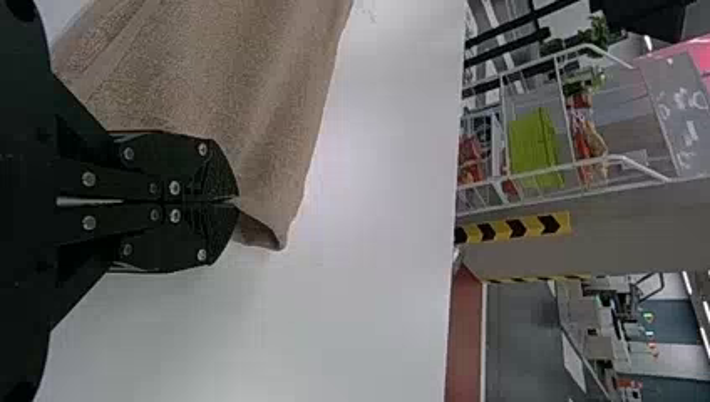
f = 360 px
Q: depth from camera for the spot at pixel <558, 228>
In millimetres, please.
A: 2151 mm, roughly.
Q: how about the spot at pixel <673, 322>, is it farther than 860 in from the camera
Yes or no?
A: no
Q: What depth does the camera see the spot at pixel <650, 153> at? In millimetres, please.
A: Estimated at 2052 mm.
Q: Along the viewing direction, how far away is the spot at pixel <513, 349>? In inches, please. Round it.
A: It's roughly 139 in from the lens.
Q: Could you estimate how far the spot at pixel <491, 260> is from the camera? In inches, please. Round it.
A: Looks like 105 in.
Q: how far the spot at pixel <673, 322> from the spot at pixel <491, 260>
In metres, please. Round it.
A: Roughly 12.29 m in a straight line.
